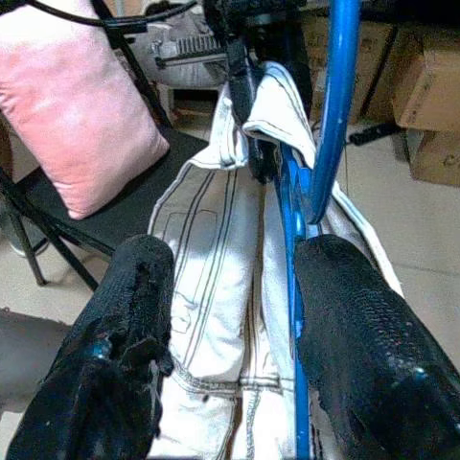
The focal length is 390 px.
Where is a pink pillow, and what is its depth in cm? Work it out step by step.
Pixel: (47, 106)
Endpoints: (9, 121), (109, 45)
Size in pixels = √((109 - 9)² + (121 - 45)²) = 126 px
True size ≈ 23.2 cm
Distance from the camera = focal length × true size / size in pixels = 390 × 23.2 / 126 = 71.8 cm
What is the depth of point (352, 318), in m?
0.07
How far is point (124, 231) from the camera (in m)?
0.76
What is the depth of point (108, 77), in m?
0.73
